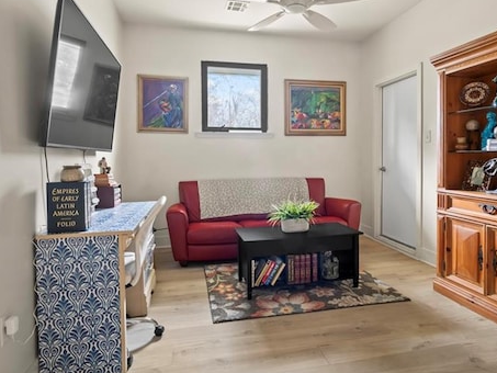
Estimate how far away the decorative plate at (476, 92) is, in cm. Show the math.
Opposite edges: (460, 93), (490, 93)
Physical size ≈ 24.7 cm
Size in pixels = 490 - 460 = 30 px
Focal length ≈ 320 px
Distance from the camera = focal length * physical size / size in pixels = 320 * 24.7 / 30 = 263.5 cm
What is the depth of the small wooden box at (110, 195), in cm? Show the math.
Opposite edges: (96, 195), (121, 195)
Physical size ≈ 19.0 cm
Size in pixels = 121 - 96 = 25 px
Distance from the camera = focal length * physical size / size in pixels = 320 * 19.0 / 25 = 243.2 cm
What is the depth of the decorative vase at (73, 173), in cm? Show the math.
Opposite edges: (60, 173), (84, 173)
Physical size ≈ 13.0 cm
Size in pixels = 84 - 60 = 24 px
Distance from the camera = focal length * physical size / size in pixels = 320 * 13.0 / 24 = 173.3 cm
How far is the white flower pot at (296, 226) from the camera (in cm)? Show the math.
Opposite edges: (280, 226), (310, 224)
Physical size ≈ 25.3 cm
Size in pixels = sqrt((310 - 280)^2 + (226 - 224)^2) = 30 px
Distance from the camera = focal length * physical size / size in pixels = 320 * 25.3 / 30 = 269.9 cm
